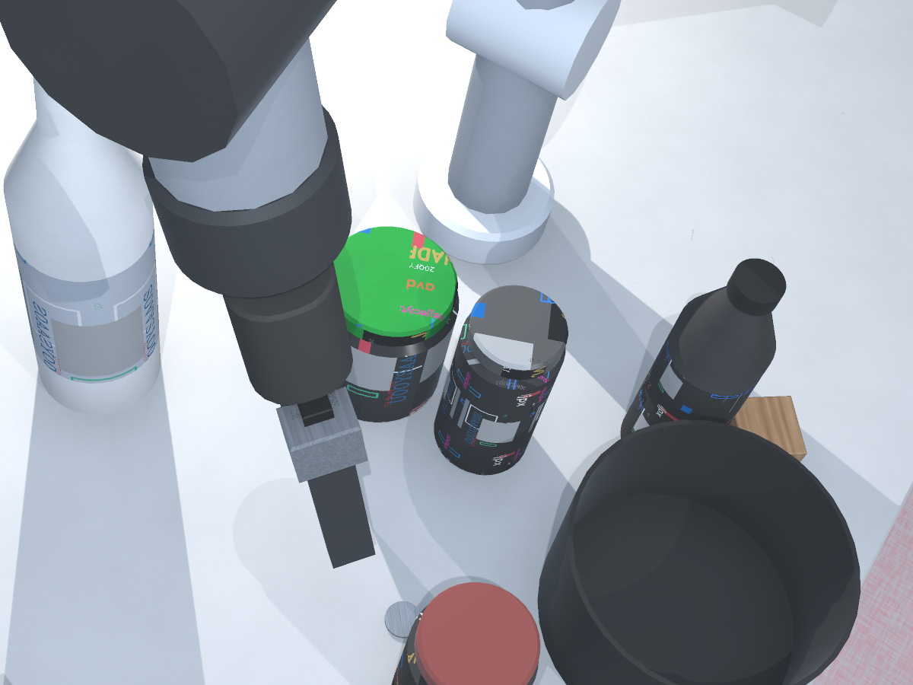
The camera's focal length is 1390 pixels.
In terms of distance to the camera, between the coin at (401, 618) and point (315, 218) the larger belongs to the coin at (401, 618).
The range from the camera to the bottle at (713, 352) is 79.2 cm.
The camera is separated from point (660, 625) by 85.1 cm.
The distance separating the coin at (401, 618) and the jar at (396, 319) is roughly 17.9 cm.
The additional distance from the camera to point (736, 581), beyond point (178, 33), is 53.6 cm.
Comparing how far the jar at (396, 319) and point (472, 212) are from the camera, the nearer is the jar at (396, 319).
distance from the bottle at (713, 352) to point (660, 625) is roughly 17.9 cm
